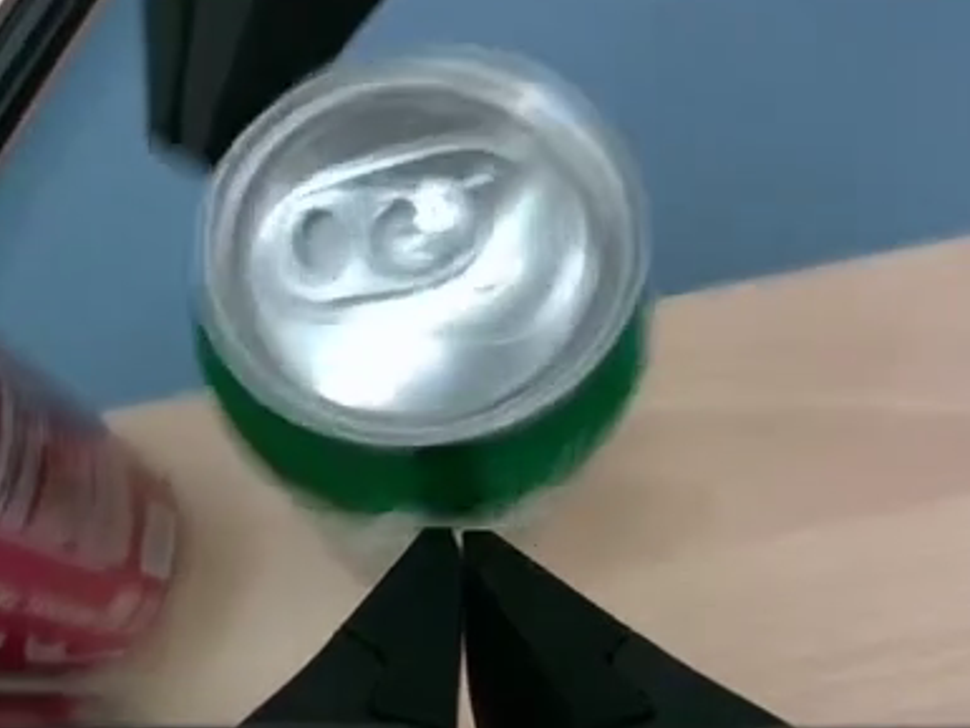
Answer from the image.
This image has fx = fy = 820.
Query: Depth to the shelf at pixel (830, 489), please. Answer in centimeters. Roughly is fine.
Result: 21
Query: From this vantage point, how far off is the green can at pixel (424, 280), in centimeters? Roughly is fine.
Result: 9
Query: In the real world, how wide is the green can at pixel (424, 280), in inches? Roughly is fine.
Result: 2
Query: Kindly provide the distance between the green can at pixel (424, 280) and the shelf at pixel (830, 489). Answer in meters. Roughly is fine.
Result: 0.16
